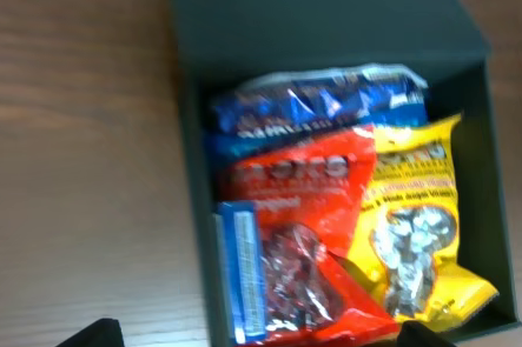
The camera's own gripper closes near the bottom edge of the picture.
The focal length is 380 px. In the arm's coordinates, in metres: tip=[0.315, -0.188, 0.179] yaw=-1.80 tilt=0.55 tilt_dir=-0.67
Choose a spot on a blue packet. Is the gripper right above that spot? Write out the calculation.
Blue packet: at (238, 238)
Going straight down, the gripper lands at: (187, 258)
Error right in the picture ≈ 0.019 m
Error up in the picture ≈ 0.020 m
Picture right, in the arm's axes = (cos(yaw), sin(yaw)) = (cos(-1.80), sin(-1.80)) = (-0.227, -0.974)
Picture up, in the arm's axes = (-sin(yaw), cos(yaw)) = (0.974, -0.227)
Move = error right × picture right + error up × picture up = 0.019 × (-0.227, -0.974) + 0.020 × (0.974, -0.227) = (0.015, -0.023) m
Target = tip + move = (0.315, -0.188) + (0.015, -0.023) = (0.330, -0.211) m
Distance to move = √(0.015² + (-0.023)²) = 0.027 m
Lined up (within 0.02 m)? 0.027 ≥ 0.02, so no
